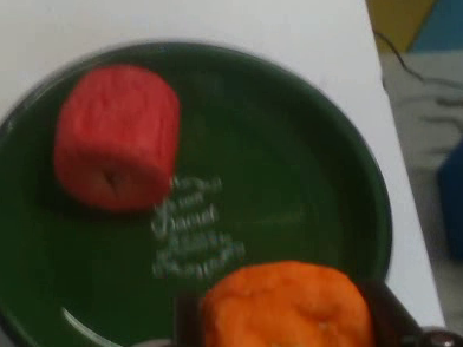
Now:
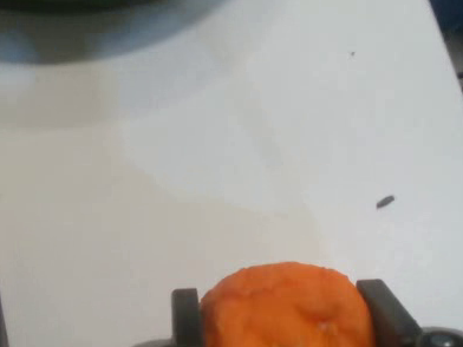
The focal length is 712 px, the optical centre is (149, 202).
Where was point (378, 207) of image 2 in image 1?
out of view
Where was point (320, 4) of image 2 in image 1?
out of view
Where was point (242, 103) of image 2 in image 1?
out of view
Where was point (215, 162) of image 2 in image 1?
out of view
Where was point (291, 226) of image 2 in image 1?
out of view
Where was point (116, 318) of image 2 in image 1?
out of view
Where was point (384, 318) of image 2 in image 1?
on the gripper
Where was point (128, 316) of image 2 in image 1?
out of view
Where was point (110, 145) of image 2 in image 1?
out of view
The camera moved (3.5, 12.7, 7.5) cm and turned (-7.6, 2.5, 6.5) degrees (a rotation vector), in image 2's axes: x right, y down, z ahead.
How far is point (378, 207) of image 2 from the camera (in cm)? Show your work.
Match in image 1: out of view, so can't triangulate
Depth by eye ≈ 27.4 cm
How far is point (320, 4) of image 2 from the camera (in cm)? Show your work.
Match in image 1: out of view, so can't triangulate
Depth by eye ≈ 30.6 cm
